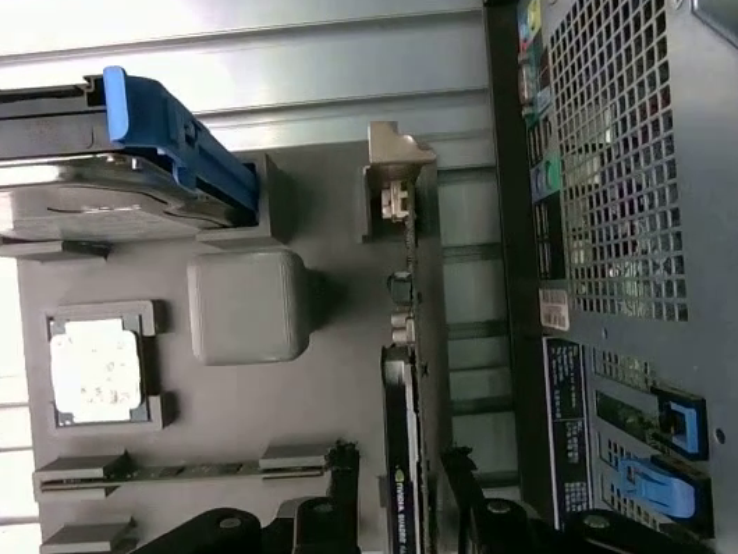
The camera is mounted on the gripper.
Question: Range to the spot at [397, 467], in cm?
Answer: 20.2 cm

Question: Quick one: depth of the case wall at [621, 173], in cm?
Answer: 17.4 cm

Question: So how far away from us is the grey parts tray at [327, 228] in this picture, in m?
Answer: 0.282 m

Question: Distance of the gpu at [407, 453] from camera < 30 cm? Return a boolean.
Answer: true

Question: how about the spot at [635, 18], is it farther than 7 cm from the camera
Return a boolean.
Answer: true

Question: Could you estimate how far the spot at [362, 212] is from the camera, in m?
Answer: 0.245 m

